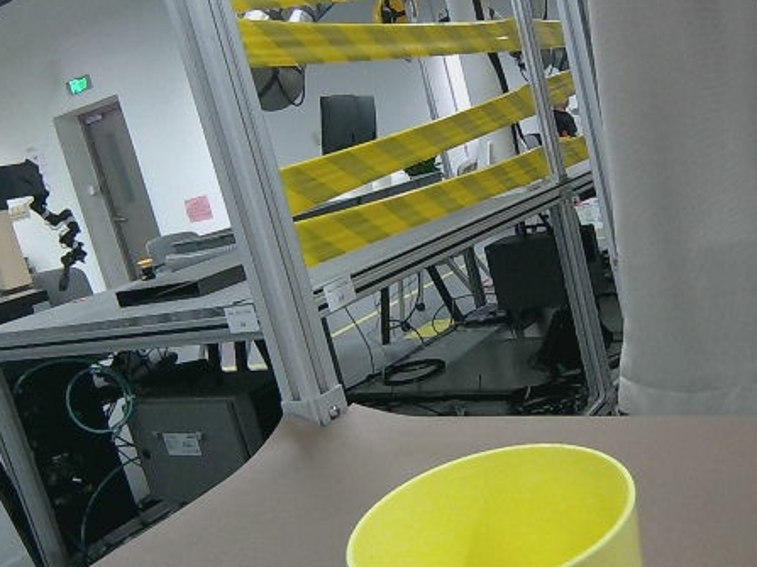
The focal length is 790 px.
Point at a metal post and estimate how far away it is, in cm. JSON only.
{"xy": [232, 78], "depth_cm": 52.1}
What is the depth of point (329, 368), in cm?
57.2
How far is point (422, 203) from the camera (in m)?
1.84
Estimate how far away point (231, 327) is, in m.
1.52
